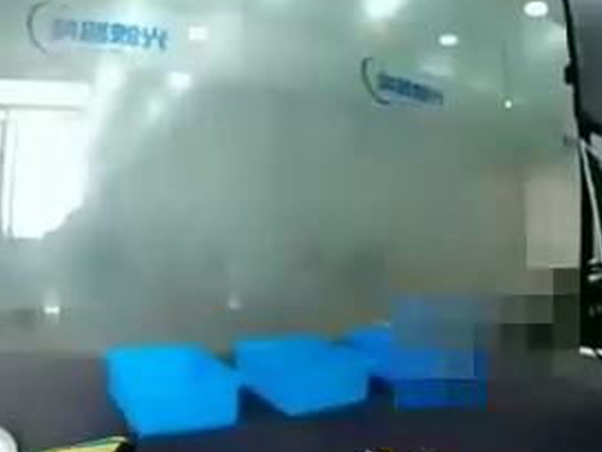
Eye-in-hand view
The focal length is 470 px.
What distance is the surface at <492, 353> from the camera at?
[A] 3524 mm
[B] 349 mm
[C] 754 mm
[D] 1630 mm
C

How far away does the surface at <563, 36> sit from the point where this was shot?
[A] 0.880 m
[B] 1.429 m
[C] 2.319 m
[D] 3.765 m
B

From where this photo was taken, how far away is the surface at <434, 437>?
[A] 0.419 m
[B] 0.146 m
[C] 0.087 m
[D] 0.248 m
A

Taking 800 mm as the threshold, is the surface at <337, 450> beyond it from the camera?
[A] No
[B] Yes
A

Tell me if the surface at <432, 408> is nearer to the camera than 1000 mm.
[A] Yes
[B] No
A

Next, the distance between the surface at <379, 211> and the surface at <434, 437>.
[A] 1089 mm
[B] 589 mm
B

